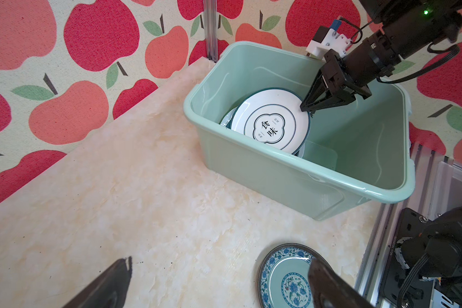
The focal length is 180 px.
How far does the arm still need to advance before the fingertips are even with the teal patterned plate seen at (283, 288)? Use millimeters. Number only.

145

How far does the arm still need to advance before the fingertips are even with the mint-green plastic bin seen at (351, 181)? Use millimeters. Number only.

147

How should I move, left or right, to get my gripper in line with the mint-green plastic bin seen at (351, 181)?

right

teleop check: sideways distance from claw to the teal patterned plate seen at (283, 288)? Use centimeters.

right: 12.1

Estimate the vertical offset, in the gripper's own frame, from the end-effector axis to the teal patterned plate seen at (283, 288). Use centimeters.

down: 26.3

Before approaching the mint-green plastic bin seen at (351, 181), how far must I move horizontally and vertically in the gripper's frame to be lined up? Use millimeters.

right: 178, down: 45

